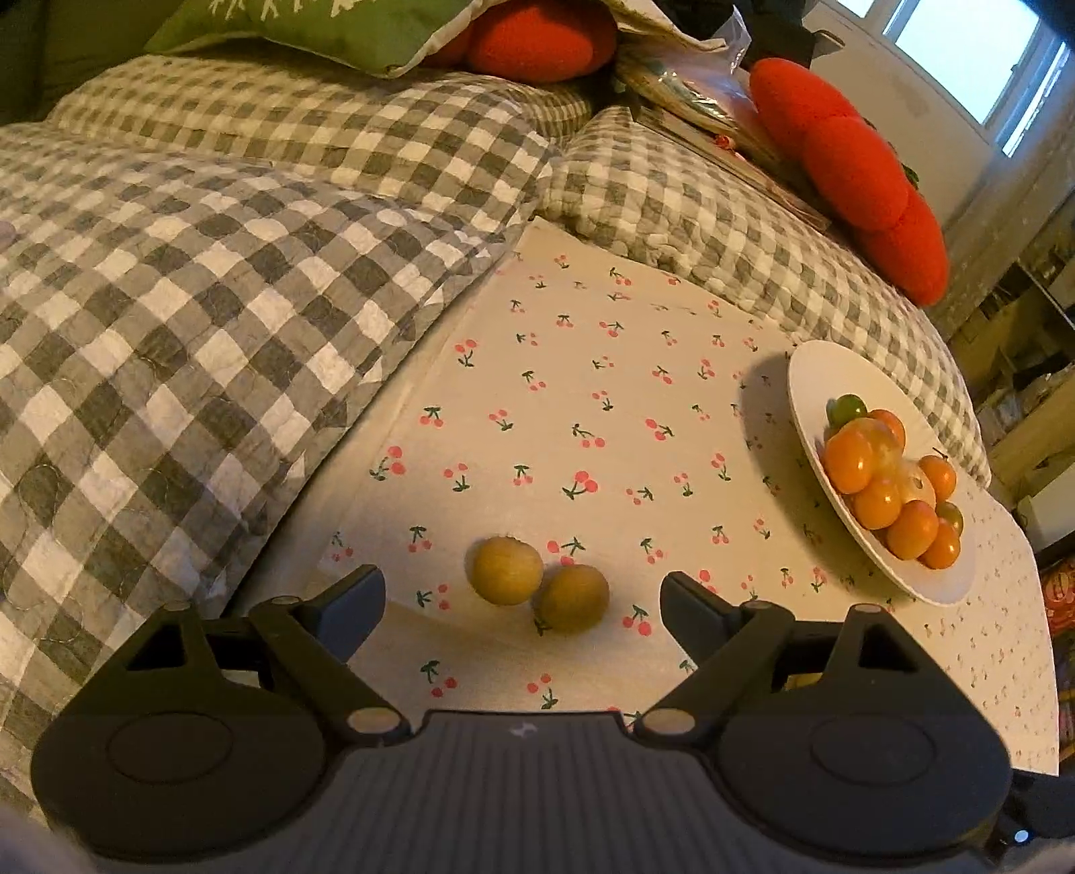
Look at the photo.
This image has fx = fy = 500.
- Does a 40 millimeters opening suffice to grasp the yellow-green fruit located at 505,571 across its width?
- Yes
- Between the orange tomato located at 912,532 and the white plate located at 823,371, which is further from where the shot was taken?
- The white plate
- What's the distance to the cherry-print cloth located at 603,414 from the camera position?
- Approximately 255 millimeters
